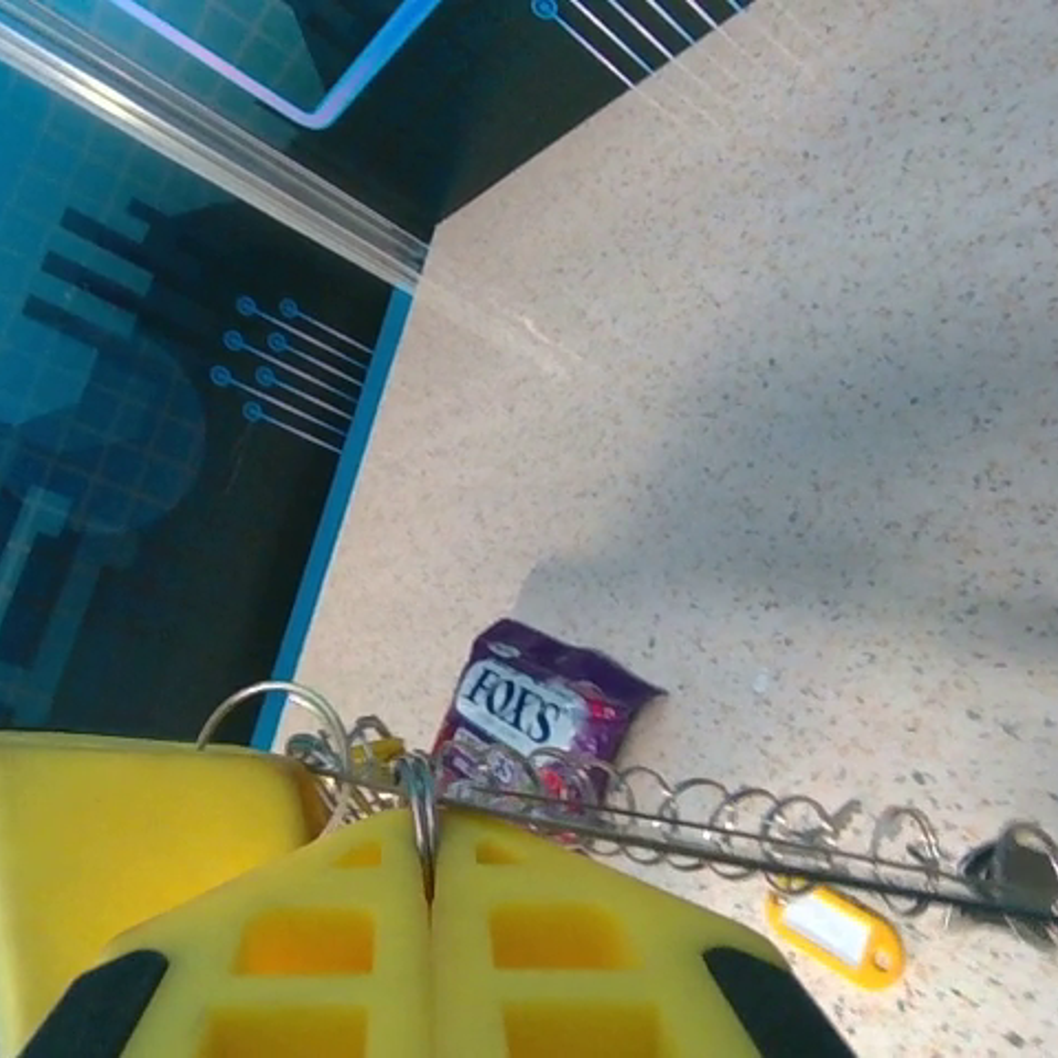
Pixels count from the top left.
> Should a person facing the camera turn right to look at the yellow tag seen at [829, 926]?
no
> Taking x as the pixel column, increasing rightward, which object would argmin over x return: the yellow tag seen at [829, 926] or the purple sweet packet seen at [536, 693]?
the purple sweet packet
> A helper must lay a rope straight from the camera to one object. Which requires the longest rope, the purple sweet packet seen at [536, 693] or the yellow tag seen at [829, 926]?
the purple sweet packet
